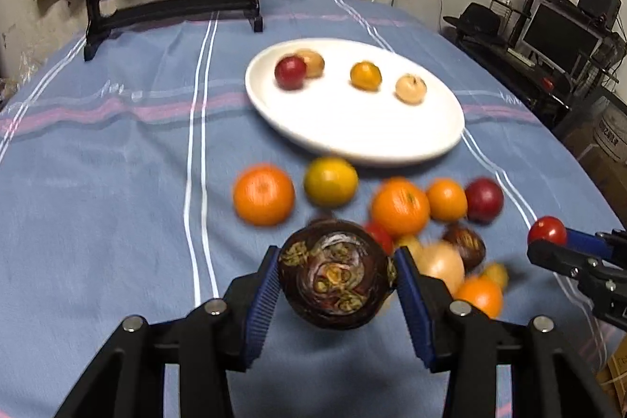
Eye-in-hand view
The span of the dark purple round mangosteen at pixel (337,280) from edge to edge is 5cm.
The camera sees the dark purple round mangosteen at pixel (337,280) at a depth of 11cm.
